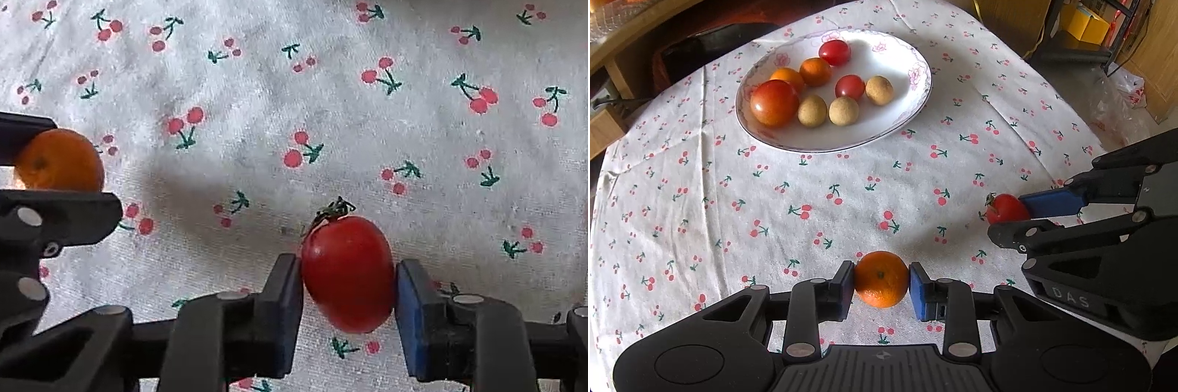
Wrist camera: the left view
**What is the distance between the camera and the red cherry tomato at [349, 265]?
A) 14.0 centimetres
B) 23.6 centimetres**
A)

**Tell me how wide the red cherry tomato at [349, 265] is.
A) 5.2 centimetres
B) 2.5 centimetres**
B)

